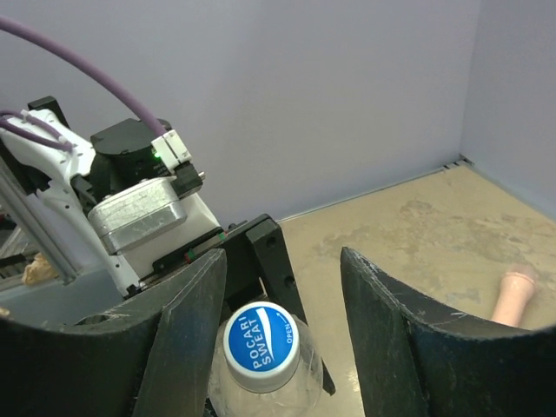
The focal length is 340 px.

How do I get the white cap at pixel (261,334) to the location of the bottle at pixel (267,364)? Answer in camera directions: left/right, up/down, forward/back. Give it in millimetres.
right: 2 mm, down: 9 mm, back: 5 mm
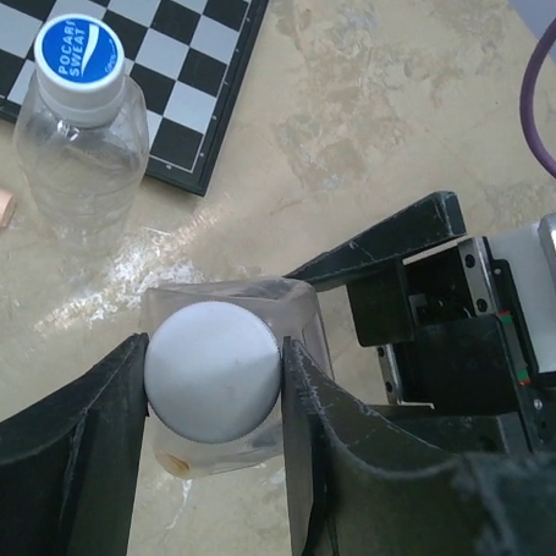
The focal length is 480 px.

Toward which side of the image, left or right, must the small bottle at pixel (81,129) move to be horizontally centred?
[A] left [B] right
[B]
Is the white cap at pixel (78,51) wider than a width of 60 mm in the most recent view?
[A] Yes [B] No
[B]
